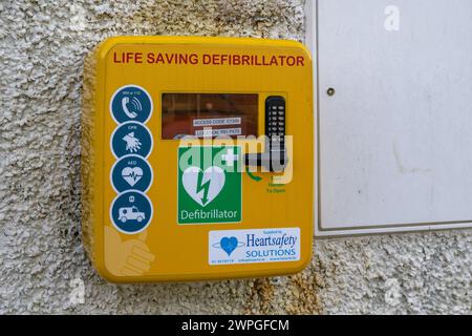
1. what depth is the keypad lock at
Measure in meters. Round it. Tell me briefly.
1.5 m.
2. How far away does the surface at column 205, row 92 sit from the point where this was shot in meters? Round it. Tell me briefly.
Somewhere near 1.5 m.
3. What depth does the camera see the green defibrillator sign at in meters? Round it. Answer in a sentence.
It's roughly 1.5 m from the lens.
